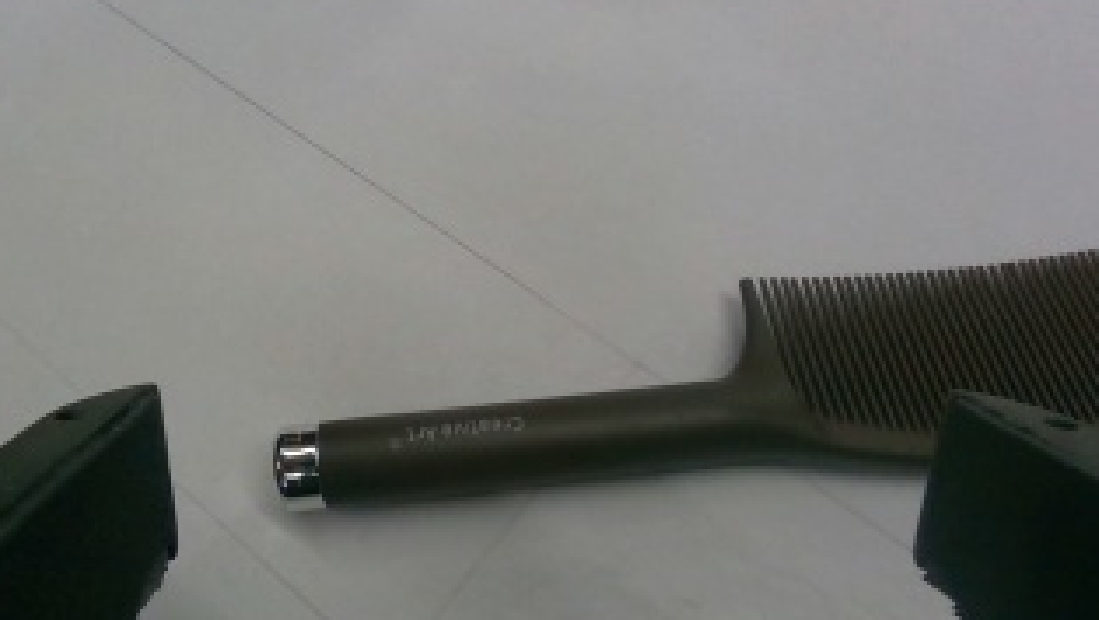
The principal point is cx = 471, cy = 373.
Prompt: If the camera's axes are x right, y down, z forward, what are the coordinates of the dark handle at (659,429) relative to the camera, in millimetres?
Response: (41, 12, 166)

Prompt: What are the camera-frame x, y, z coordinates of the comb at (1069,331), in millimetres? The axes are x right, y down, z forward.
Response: (142, -10, 180)

